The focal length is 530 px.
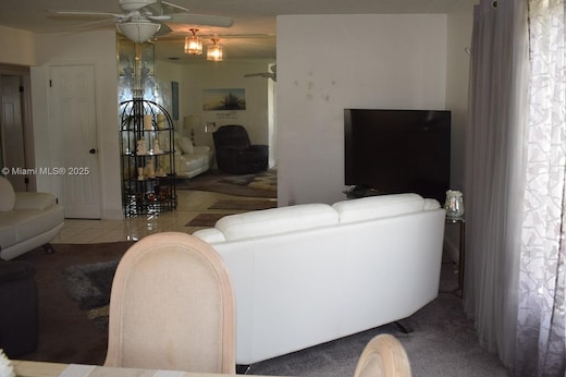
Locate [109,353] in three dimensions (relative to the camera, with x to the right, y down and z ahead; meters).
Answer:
(-0.55, 0.52, 1.72)

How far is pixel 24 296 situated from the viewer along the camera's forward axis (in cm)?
327

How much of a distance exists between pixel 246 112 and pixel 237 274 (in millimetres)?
9694

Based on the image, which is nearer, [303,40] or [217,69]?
[303,40]

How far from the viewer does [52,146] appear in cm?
716

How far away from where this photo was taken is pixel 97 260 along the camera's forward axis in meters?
5.17

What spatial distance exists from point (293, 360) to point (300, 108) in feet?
10.7

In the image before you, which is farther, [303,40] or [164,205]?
[164,205]

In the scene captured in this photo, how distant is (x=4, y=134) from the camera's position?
25.2ft

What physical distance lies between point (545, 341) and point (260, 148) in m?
9.38

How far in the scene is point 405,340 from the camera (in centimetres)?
334

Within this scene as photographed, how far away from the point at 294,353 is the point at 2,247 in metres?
2.96

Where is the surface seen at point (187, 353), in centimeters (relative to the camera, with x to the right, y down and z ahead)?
(-29, 51, 167)

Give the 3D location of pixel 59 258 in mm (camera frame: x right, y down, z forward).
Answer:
(-2186, 684, 5296)

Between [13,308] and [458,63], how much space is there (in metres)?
4.21

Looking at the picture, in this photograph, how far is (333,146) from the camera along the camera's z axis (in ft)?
19.1

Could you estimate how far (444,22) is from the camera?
554 cm

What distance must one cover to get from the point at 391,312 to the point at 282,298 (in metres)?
0.80

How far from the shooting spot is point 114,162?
23.0ft

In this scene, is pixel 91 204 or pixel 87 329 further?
pixel 91 204

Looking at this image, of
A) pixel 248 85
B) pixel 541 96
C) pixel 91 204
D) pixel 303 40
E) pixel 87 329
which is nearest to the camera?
pixel 541 96

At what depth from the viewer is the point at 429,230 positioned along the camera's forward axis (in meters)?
3.29

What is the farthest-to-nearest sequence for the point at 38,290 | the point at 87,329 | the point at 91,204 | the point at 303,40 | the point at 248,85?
the point at 248,85 > the point at 91,204 > the point at 303,40 > the point at 38,290 > the point at 87,329
